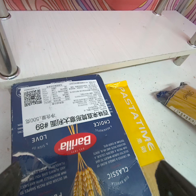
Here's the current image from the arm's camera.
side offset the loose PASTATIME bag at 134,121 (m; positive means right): 0.081
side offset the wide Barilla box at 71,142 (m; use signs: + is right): -0.019
